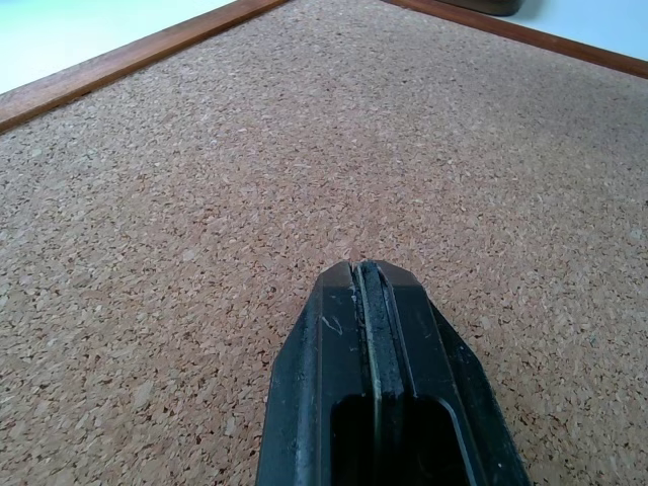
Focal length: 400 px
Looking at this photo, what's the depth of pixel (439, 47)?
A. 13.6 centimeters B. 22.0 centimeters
B.
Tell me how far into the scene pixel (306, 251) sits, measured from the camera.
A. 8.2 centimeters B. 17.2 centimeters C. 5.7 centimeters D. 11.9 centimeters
D.
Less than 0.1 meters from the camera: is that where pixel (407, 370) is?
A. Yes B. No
A.
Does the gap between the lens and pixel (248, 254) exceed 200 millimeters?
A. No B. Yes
A.
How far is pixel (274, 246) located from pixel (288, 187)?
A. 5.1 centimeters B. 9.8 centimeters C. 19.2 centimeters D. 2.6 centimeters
D.
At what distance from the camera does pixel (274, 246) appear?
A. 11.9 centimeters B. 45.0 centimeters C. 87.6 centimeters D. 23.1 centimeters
A.
